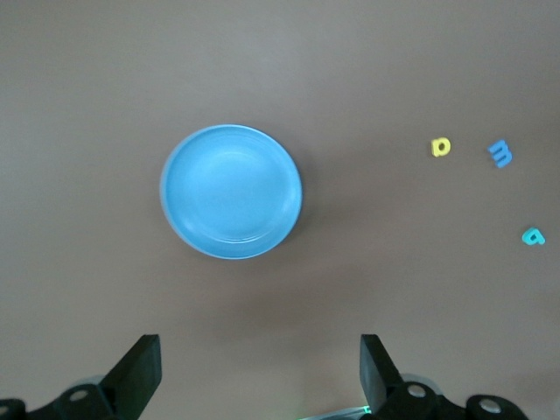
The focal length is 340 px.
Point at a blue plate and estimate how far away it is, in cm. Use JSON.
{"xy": [230, 188], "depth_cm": 49.4}
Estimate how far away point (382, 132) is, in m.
0.484
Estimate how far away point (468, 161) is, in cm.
49.9
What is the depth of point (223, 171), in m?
0.487
